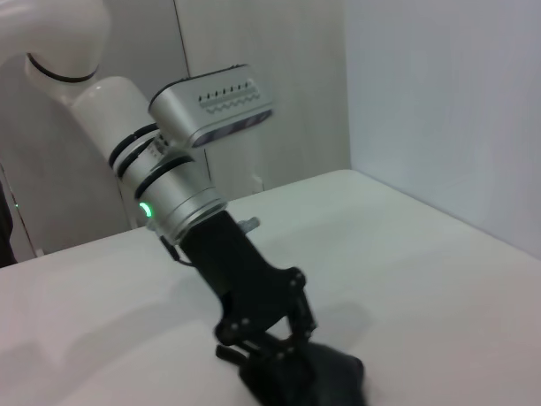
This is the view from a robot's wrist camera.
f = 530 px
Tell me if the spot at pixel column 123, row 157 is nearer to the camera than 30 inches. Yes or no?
yes
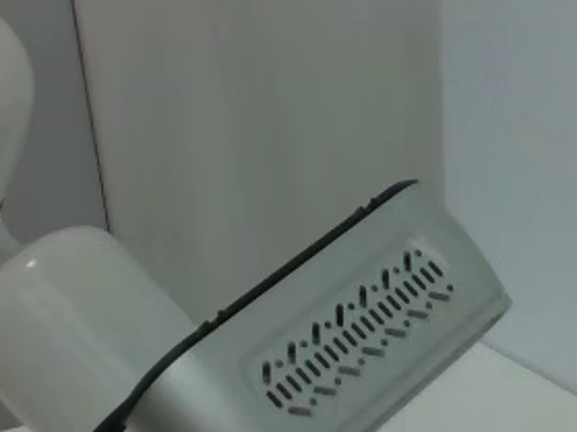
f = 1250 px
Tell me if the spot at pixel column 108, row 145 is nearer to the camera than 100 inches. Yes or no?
yes
